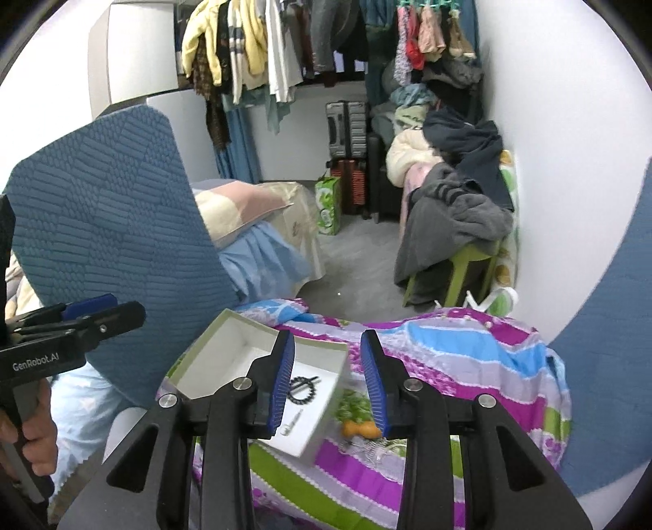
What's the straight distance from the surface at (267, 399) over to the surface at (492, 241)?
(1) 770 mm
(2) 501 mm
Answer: 1
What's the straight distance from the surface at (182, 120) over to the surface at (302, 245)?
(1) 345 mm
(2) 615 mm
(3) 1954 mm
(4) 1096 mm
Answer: 3
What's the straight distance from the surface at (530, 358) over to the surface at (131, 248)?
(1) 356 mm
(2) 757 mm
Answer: 2
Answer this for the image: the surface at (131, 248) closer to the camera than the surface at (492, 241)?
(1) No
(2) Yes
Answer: 2
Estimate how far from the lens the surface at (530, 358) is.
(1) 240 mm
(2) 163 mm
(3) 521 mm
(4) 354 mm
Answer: 4
